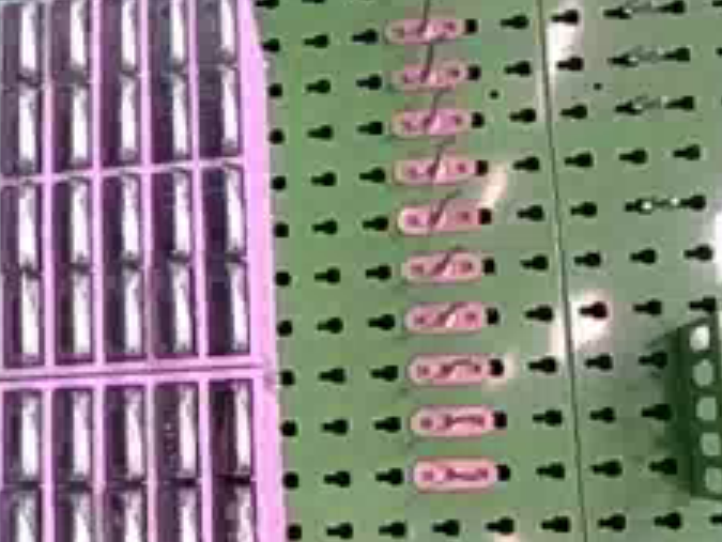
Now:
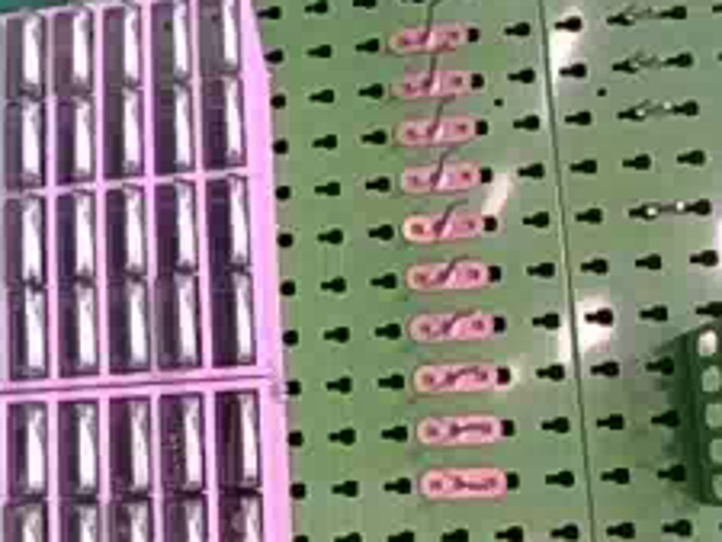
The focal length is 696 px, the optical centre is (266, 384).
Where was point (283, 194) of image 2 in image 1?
[279, 184]
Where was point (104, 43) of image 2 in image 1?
[102, 29]
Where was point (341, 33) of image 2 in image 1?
[339, 23]
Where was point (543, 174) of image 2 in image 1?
[539, 167]
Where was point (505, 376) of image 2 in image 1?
[498, 369]
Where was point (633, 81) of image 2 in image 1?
[630, 75]
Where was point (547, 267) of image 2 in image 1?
[540, 261]
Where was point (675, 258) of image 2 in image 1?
[669, 252]
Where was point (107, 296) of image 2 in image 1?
[103, 284]
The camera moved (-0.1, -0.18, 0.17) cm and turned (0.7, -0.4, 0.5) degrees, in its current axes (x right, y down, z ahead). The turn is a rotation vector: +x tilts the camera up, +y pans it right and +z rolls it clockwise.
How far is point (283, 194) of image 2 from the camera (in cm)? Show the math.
In image 1: (279, 184)
Lens distortion: small
Without the rotation = (279, 184) rotated by (-0.7, 0.4, -0.5) degrees = (282, 193)
Shift in x = 282 - 283 = -1 px, too small to triangulate
Depth by eye ~ 71.3 cm
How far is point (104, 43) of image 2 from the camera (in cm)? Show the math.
In image 1: (102, 29)
Lens distortion: small
Without the rotation = (102, 29) rotated by (-0.7, 0.4, -0.5) degrees = (105, 42)
Shift in x = 105 - 104 = 1 px, too small to triangulate
Depth by eye ~ 57.0 cm
